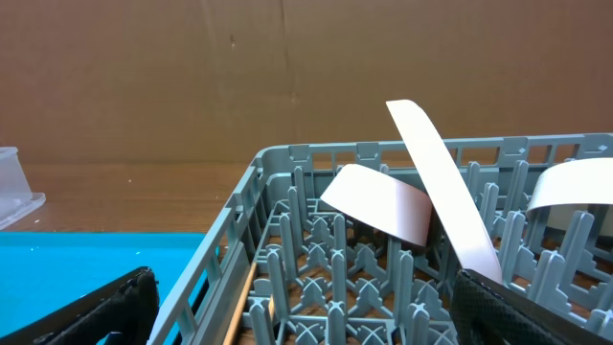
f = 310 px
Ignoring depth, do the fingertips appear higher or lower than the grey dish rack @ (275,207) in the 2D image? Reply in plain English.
The fingertips are lower in the 2D image.
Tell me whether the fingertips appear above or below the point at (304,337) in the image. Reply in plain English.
The fingertips appear above the point at (304,337) in the image.
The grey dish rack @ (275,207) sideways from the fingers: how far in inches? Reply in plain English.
Taken left-right from the claw, the grey dish rack @ (275,207) is located 1.7 inches to the left.
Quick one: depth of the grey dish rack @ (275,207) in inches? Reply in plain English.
The z-distance from the camera to the grey dish rack @ (275,207) is 17.7 inches.
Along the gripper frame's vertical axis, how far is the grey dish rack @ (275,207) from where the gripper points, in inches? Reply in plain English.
The up/down offset of the grey dish rack @ (275,207) from the tool axis, in the end effector's frame, is 6.4 inches down.
